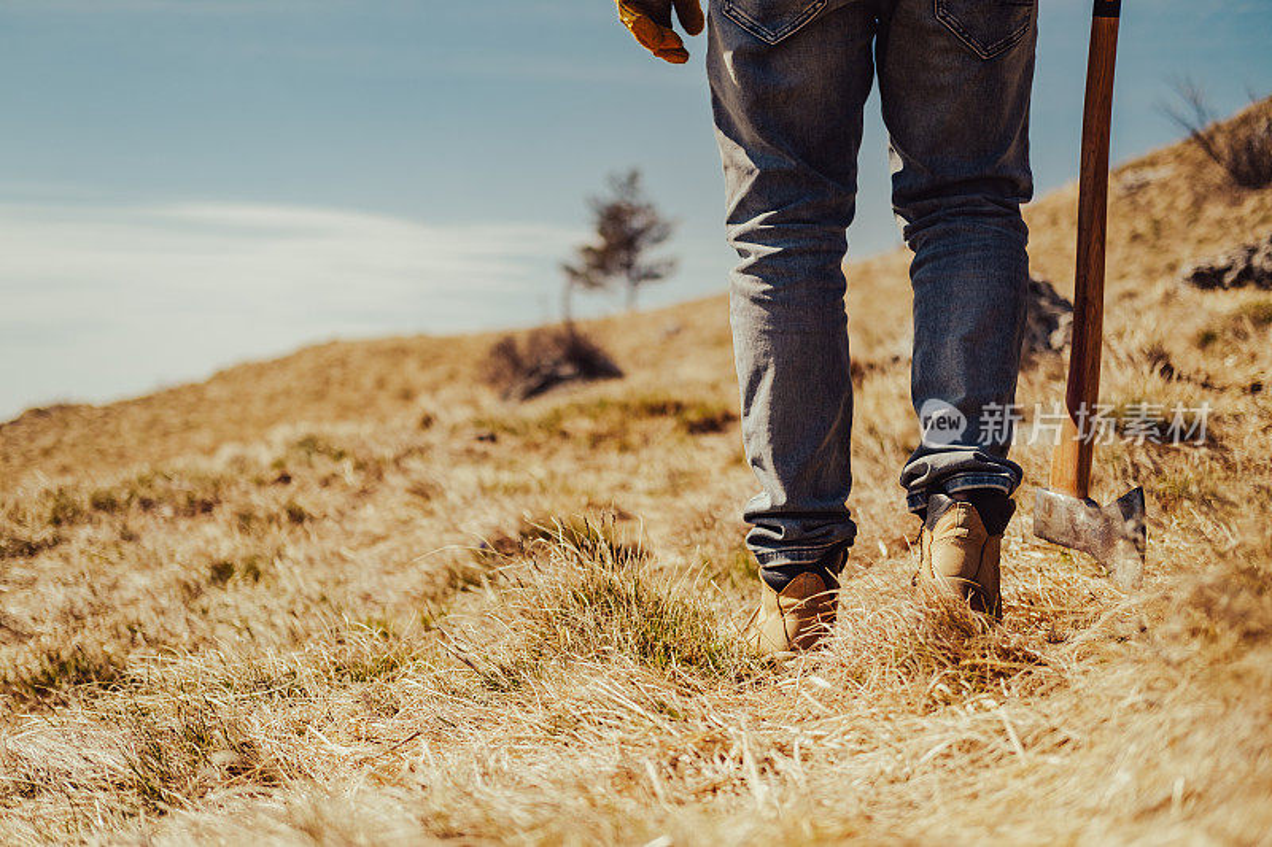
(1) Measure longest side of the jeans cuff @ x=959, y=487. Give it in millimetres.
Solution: approximately 156mm
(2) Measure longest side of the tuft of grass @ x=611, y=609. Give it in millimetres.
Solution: approximately 425mm
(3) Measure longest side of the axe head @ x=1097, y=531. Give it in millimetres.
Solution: approximately 172mm
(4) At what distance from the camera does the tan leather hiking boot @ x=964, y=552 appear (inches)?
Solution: approximately 54.7in
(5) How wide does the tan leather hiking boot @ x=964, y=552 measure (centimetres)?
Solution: approximately 12.1cm
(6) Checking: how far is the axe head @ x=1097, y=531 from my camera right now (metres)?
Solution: approximately 1.439m
